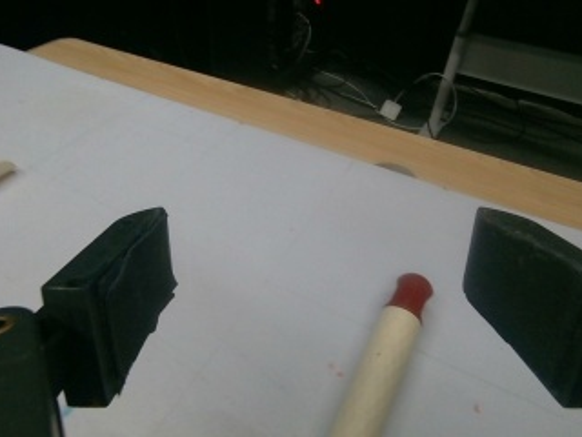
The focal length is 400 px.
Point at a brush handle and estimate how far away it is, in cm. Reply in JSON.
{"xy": [362, 414], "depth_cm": 18.1}
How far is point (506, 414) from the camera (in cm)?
19.9
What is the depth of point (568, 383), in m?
0.07
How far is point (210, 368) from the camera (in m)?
0.21
